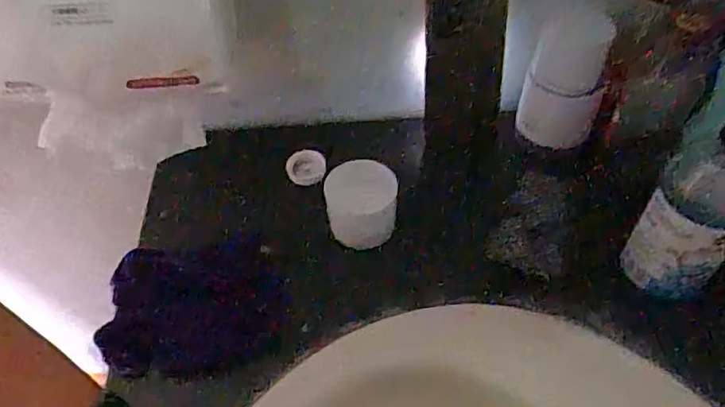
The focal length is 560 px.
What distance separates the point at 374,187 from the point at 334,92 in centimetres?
13.9

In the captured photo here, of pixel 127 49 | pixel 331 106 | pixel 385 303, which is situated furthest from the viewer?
pixel 331 106

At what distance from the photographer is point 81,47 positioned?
1.457ft

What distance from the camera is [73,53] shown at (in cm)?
44.7

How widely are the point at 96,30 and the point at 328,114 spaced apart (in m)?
0.262

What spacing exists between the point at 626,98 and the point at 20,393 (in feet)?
1.779

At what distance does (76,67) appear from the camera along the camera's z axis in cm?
45.2

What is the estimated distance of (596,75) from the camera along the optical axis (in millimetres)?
544

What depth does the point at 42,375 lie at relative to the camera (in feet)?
1.017

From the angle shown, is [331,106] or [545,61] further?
[331,106]

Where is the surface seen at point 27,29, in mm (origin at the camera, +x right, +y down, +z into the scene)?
(-255, -133, 430)

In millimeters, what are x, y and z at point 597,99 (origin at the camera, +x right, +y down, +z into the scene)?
(232, -102, 558)

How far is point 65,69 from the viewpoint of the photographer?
1.480ft

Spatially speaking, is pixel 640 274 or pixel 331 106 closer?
pixel 640 274

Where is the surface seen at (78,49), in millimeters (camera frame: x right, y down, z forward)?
(-224, -121, 445)

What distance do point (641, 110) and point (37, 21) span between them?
533 millimetres

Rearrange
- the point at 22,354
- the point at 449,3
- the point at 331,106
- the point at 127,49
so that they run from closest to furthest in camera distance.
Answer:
the point at 22,354 < the point at 127,49 < the point at 449,3 < the point at 331,106

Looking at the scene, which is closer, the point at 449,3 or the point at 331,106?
the point at 449,3

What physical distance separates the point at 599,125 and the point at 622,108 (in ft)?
0.090

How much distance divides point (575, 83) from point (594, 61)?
2.7 cm

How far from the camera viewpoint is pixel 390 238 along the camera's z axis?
0.533m

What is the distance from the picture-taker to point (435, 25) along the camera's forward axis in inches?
20.62

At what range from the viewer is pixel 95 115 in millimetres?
490
